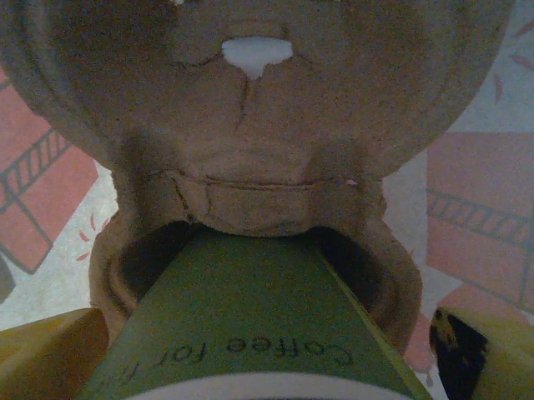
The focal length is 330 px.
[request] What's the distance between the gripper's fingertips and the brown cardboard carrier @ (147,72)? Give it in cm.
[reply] around 8.9 centimeters
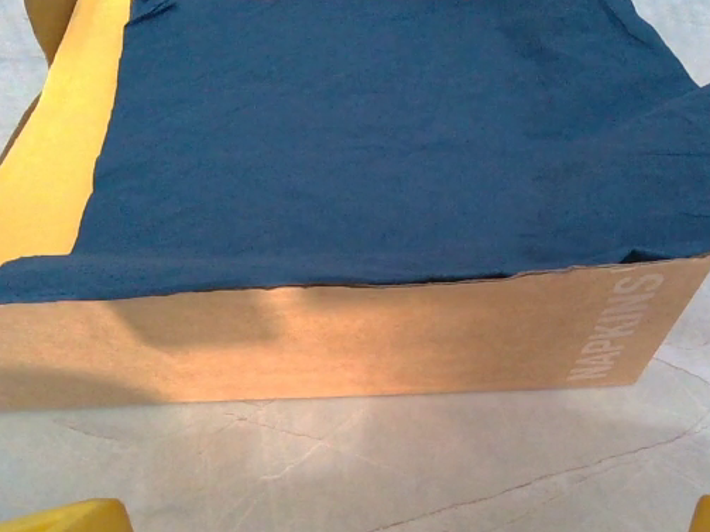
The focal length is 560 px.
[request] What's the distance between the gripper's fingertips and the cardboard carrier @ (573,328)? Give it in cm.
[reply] around 7.2 centimeters
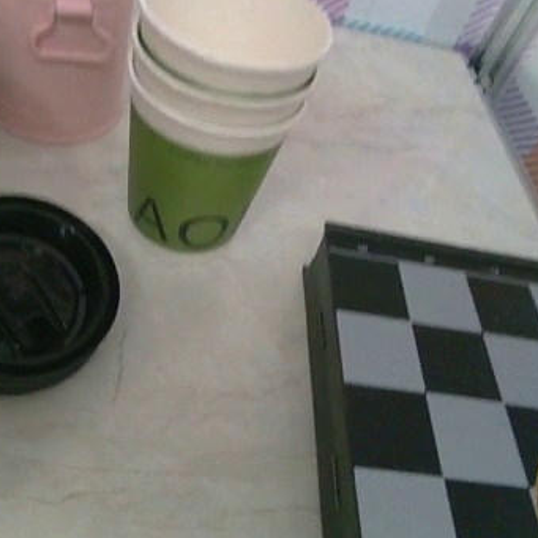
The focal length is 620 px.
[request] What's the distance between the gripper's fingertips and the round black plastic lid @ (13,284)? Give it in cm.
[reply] around 22.0 centimeters
